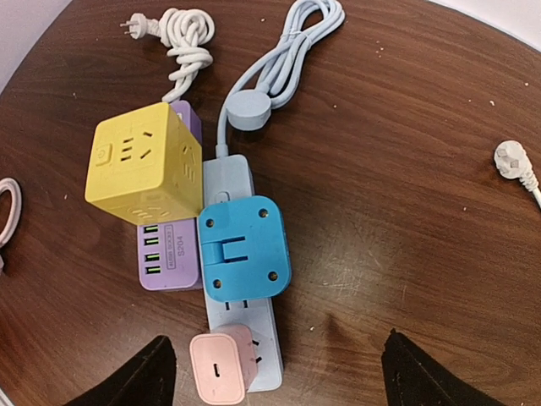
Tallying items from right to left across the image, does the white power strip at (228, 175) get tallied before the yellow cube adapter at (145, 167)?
yes
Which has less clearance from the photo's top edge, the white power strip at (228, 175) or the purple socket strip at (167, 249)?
the white power strip
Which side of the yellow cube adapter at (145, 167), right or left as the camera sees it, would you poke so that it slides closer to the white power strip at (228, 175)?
left
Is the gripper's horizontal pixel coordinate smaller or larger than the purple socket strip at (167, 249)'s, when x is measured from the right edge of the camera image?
smaller
